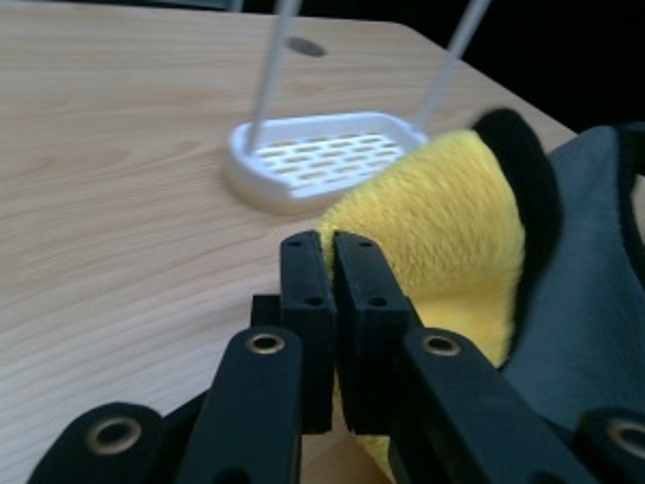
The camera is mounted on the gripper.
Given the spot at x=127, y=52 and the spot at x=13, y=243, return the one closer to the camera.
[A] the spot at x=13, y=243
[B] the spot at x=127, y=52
A
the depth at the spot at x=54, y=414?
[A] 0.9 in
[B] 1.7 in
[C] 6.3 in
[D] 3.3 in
C
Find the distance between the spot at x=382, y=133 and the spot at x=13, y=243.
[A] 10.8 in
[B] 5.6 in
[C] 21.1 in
A
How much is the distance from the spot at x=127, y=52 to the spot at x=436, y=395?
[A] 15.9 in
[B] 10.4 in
A
